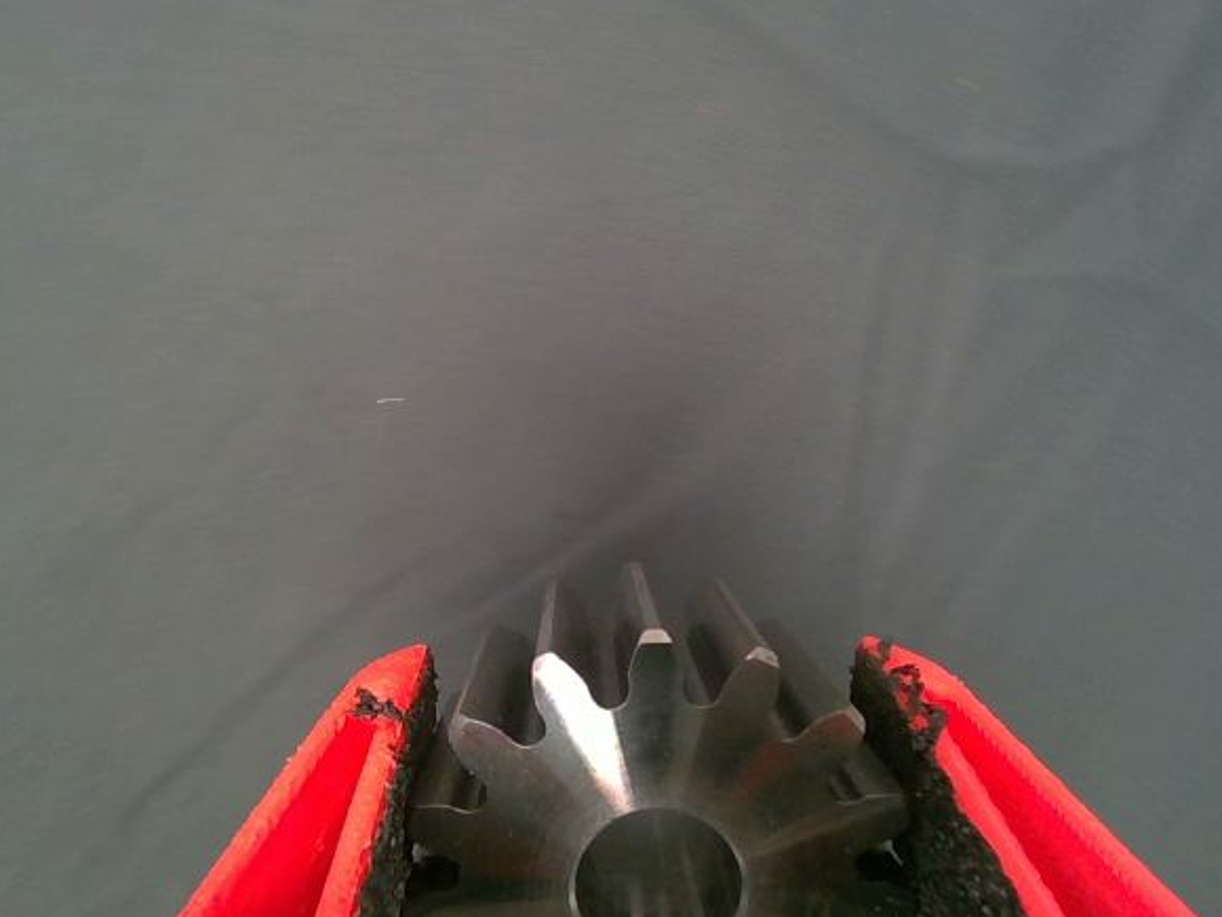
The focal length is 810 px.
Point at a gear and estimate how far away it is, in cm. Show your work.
Location: (681, 808)
Edge pixels: (424, 768), (883, 768)
Apparent size = 883 − 424 = 459 px
True size ≈ 4.7 cm
Distance from the camera = focal length × true size / apparent size = 810 × 4.7 / 459 = 8.3 cm
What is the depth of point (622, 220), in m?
0.182
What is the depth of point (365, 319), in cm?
17.7
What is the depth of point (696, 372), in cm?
19.0
